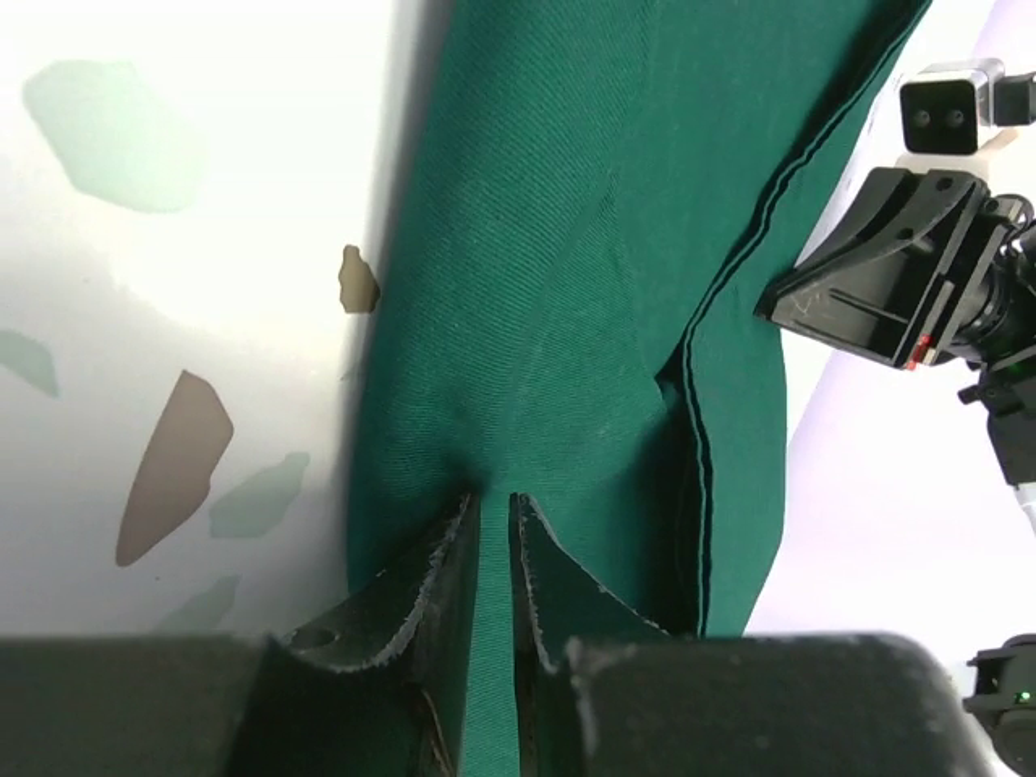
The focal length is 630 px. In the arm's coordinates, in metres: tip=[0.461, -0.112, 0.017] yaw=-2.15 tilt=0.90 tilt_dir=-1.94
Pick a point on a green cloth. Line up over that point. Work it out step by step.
Green cloth: at (520, 287)
Where the gripper would land: (481, 490)
Offset right in the picture ≈ 0.009 m
Offset up in the picture ≈ 0.052 m
Picture right, in the arm's axes = (cos(yaw), sin(yaw)) = (cos(-2.15), sin(-2.15)) = (-0.547, -0.837)
Picture up, in the arm's axes = (-sin(yaw), cos(yaw)) = (0.837, -0.547)
Move = offset right × picture right + offset up × picture up = 0.009 × (-0.547, -0.837) + 0.052 × (0.837, -0.547) = (0.039, -0.036) m
Goal = tip + move = (0.461, -0.112) + (0.039, -0.036) = (0.500, -0.148) m
Distance to move = √(0.039² + (-0.036)²) = 0.053 m
Already lined up (within 0.02 m)? 0.053 ≥ 0.02, so no
